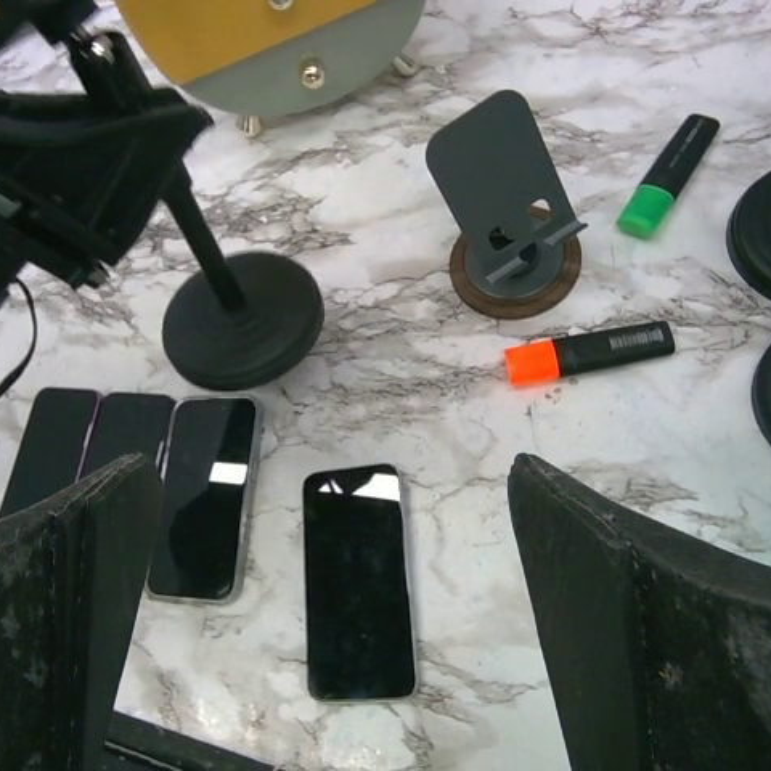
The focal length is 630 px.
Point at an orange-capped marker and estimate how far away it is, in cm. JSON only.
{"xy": [548, 360], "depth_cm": 41.2}
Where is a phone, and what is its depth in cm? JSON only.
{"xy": [355, 553], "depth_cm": 41.2}
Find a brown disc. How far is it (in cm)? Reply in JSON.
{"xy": [490, 305], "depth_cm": 44.9}
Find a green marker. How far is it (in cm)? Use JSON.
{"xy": [651, 201], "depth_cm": 43.1}
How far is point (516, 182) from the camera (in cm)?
38.2
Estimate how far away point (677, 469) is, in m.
0.38
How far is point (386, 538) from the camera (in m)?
0.41
